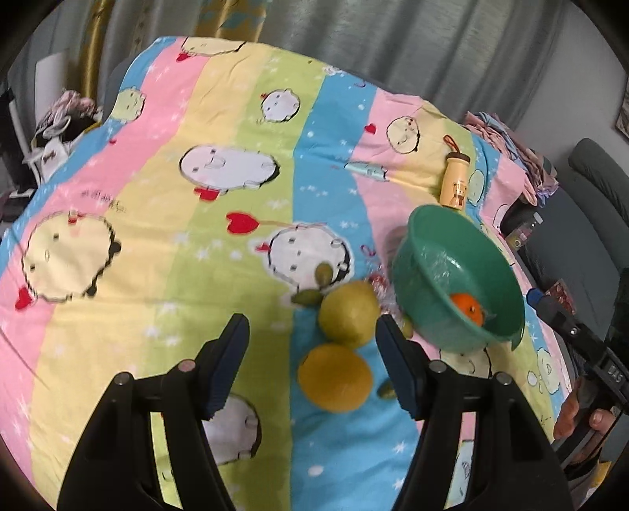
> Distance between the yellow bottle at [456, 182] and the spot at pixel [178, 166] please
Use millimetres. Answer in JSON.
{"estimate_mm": 568}
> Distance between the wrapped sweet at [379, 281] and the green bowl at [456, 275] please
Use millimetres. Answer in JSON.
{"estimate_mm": 174}
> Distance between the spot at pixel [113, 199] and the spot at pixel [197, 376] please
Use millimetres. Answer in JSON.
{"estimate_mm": 299}
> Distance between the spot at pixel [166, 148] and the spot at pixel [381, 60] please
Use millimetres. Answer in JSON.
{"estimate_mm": 827}
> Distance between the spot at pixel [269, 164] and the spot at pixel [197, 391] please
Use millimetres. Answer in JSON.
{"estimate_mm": 385}
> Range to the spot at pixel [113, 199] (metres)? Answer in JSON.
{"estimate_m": 0.226}
